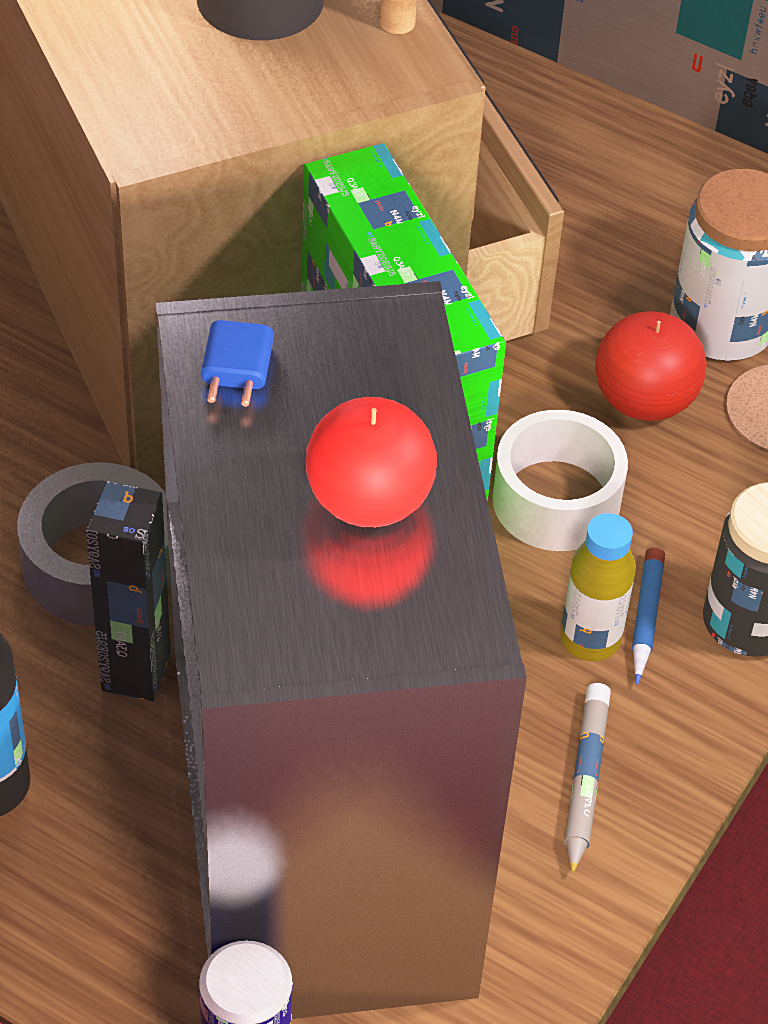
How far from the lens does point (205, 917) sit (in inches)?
59.81

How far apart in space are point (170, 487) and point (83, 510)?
0.232m

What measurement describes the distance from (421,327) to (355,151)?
242mm

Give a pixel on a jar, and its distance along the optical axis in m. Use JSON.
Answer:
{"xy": [726, 266], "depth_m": 1.766}

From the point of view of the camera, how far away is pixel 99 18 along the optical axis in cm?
161.8

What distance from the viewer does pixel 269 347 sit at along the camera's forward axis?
1.344 meters

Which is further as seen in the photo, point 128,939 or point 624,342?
point 624,342

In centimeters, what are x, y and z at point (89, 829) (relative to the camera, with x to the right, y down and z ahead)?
(-19.4, 20.9, 156.7)

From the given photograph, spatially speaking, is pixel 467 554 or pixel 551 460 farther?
pixel 551 460

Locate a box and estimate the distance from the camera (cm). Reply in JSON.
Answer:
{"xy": [129, 590], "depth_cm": 153.4}

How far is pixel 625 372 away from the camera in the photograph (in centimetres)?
175.8

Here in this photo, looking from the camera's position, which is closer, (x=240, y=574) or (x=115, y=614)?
(x=240, y=574)

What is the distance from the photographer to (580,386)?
5.996ft

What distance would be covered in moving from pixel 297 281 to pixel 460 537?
1.392ft

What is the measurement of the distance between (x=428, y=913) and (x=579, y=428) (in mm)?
468

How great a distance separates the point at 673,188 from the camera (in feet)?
6.458

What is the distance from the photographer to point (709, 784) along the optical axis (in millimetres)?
1607

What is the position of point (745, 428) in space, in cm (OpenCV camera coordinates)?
(27.4, -6.3, 180.2)

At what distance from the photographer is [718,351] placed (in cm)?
183.5
